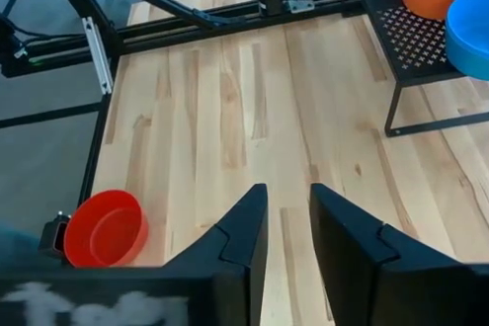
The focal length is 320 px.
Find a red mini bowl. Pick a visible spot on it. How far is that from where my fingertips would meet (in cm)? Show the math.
Where the fingertips would meet: pixel (296, 200), depth ≈ 10.9 cm
Red mini bowl: pixel (107, 226), depth ≈ 50.5 cm
Ahead = object depth − fingertip depth = 50.5 − 10.9 = 39.6 cm
Right of the fingertips ≈ -25.9 cm
Down from the fingertips ≈ 10.9 cm
Distance = √(ahead² + right² + down²) = √(39.6² + (-25.9)² + 10.9²) = 48.6 cm
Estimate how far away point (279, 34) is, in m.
0.678
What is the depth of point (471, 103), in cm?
52.0
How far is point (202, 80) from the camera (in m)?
0.644
